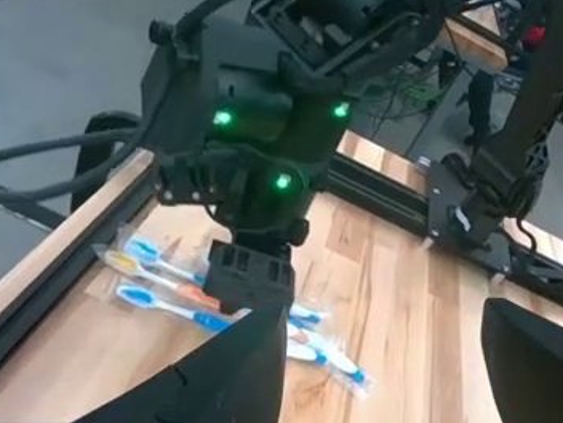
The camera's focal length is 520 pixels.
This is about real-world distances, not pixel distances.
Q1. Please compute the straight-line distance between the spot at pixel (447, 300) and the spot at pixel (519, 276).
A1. Close to 14.5 cm.

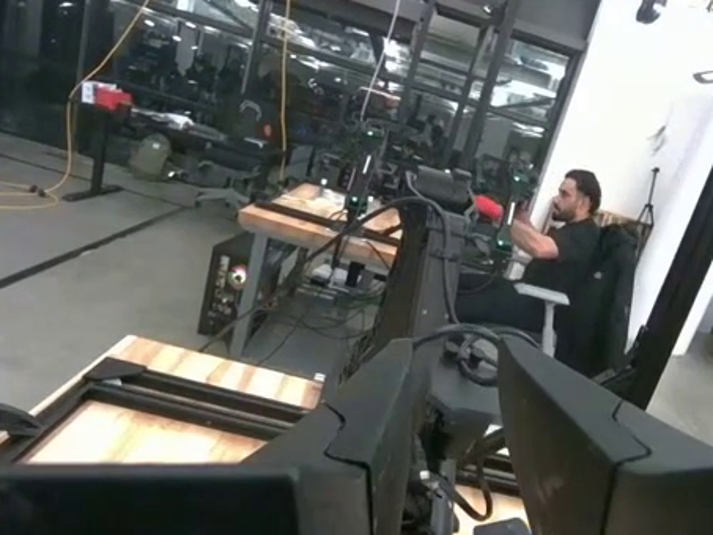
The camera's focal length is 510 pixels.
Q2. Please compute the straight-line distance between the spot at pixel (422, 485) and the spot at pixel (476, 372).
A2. Close to 9.7 cm.

